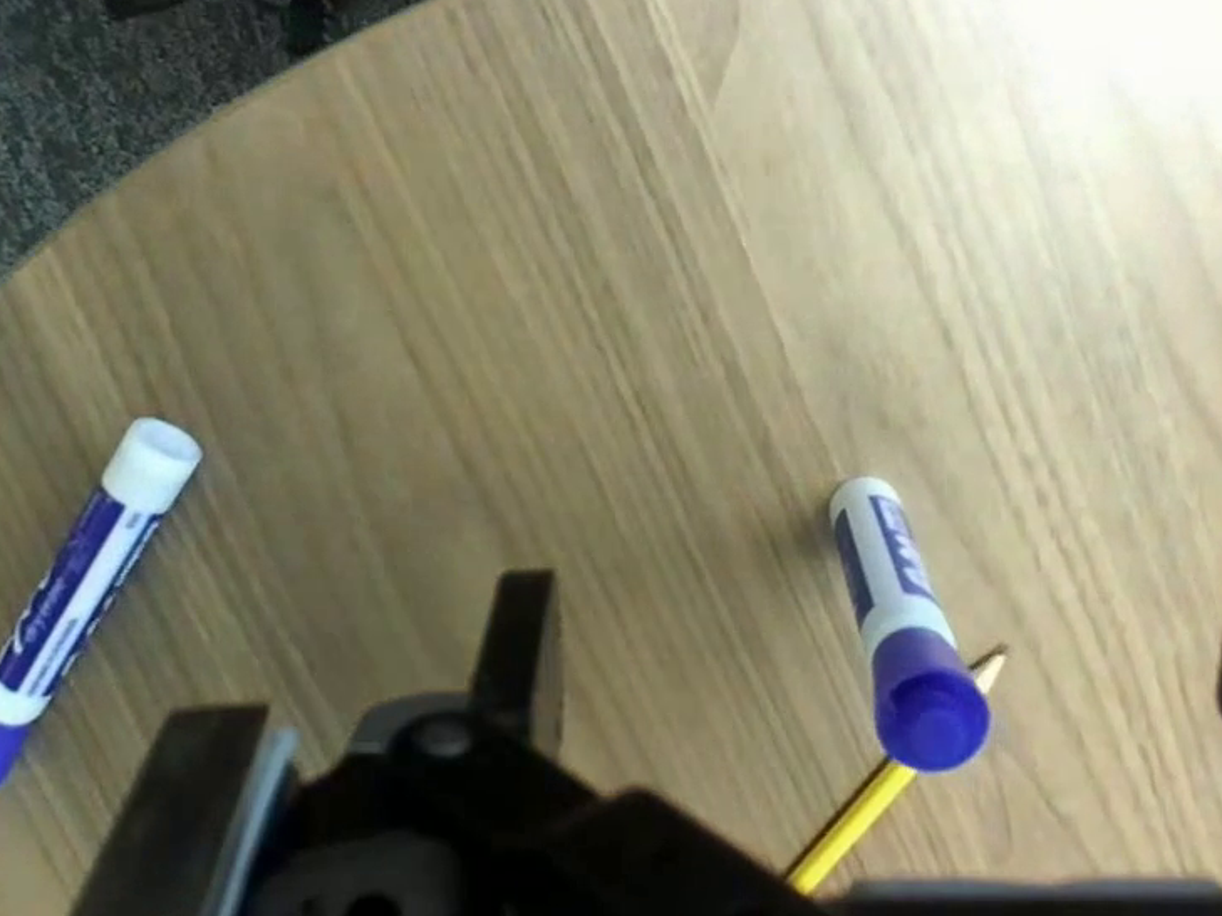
What would the cap located at (927,705) measure tip to tip?

26 millimetres

Can you see whether the blue marker located at (161,453) or the cap located at (927,705) is farther from the camera?

the blue marker

Could you tell me the width of the cap located at (927,705)?

18 millimetres

